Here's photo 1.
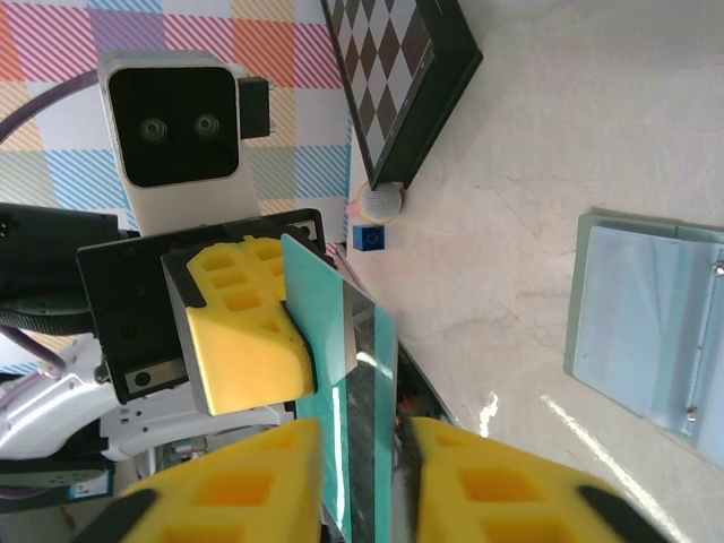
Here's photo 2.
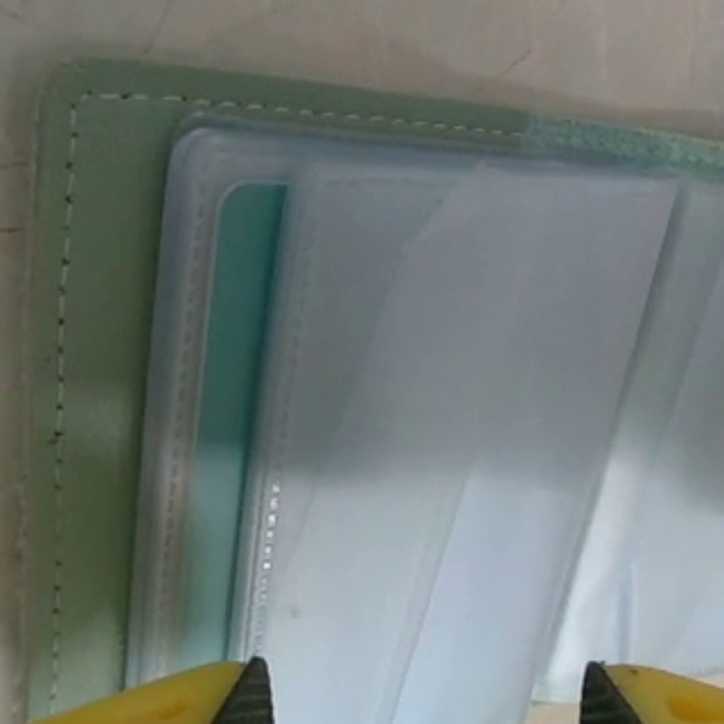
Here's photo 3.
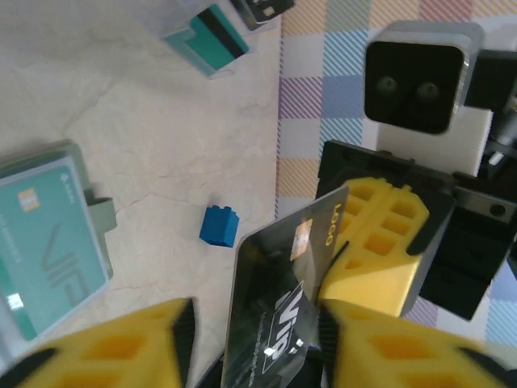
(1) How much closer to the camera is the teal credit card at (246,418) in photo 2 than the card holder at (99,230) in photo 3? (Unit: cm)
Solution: 11.5
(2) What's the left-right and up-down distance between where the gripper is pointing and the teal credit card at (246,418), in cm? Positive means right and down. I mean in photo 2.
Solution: (-1.9, -2.7)
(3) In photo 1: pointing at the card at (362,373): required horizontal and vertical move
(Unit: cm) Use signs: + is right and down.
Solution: (0.0, -1.2)
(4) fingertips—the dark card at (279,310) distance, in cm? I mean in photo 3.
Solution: 0.7
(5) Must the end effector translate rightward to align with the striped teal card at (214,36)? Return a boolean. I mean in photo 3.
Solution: False
